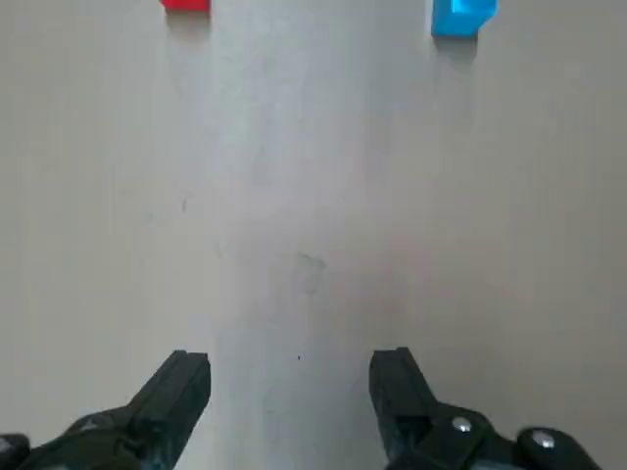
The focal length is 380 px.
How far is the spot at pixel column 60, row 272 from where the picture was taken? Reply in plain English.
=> The depth is 11.3 in.
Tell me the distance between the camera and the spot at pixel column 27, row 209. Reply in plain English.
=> About 11.0 in.
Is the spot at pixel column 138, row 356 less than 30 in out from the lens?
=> Yes
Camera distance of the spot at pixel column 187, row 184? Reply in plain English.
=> Somewhere near 11.2 in.
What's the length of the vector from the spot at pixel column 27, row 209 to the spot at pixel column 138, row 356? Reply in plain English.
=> I'd say 5.5 in.
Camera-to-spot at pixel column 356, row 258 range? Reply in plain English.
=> About 11.8 in.
